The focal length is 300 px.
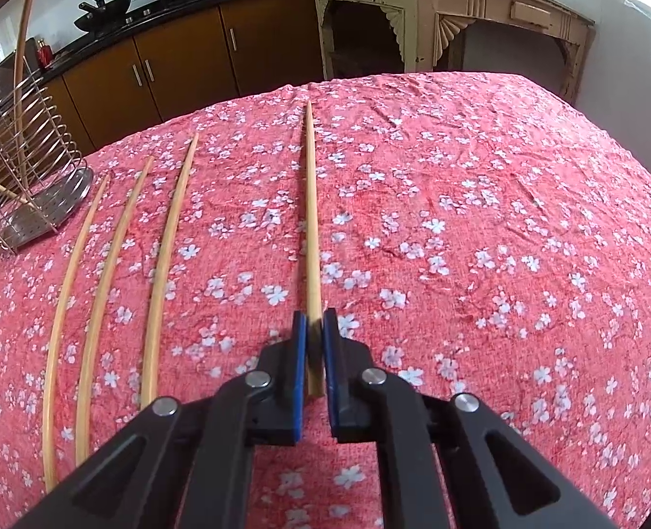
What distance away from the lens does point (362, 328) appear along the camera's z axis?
0.428 ft

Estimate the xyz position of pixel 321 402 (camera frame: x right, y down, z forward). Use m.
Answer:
(-0.001, 0.056, 0.112)

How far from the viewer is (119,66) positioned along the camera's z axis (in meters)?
0.817

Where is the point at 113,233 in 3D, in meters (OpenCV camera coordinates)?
(-0.154, -0.020, 0.178)

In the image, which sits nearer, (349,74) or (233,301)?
(233,301)

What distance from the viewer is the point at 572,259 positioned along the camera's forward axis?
142 millimetres

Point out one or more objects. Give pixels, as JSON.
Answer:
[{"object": "holder", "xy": [31, 172]}]

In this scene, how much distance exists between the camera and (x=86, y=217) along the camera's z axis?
0.193 metres

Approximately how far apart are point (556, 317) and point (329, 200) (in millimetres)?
150

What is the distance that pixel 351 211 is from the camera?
0.174 m

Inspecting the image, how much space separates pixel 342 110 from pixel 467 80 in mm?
217

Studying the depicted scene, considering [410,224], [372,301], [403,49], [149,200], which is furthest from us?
[403,49]

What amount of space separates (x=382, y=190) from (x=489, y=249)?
7.6cm

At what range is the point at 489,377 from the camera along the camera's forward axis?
110 millimetres

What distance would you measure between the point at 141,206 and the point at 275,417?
19.4cm

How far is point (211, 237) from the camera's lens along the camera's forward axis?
169 mm

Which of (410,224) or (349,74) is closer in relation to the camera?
(410,224)

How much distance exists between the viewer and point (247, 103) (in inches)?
11.10
